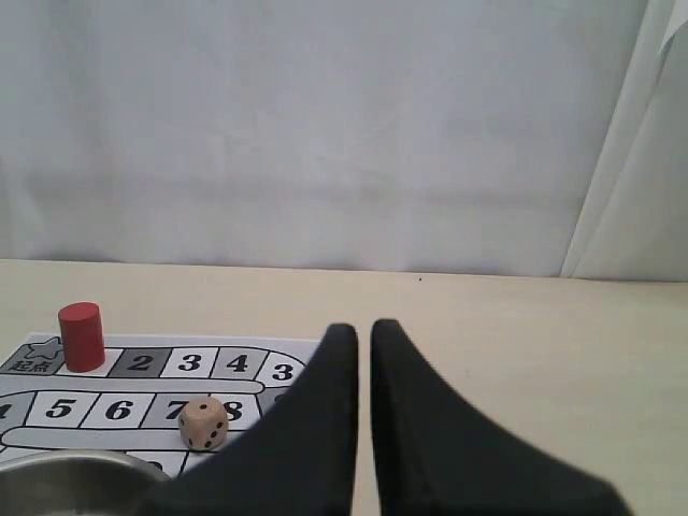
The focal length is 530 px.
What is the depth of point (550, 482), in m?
0.055
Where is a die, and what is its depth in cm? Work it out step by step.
Location: (201, 424)
Opposite edges: (203, 396), (203, 450)
Size in pixels = 450 - 396 = 54 px
True size ≈ 4.0 cm
Distance from the camera = focal length · true size / size in pixels = 530 · 4.0 / 54 = 39.3 cm
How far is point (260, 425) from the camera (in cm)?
7.5
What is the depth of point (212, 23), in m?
0.609
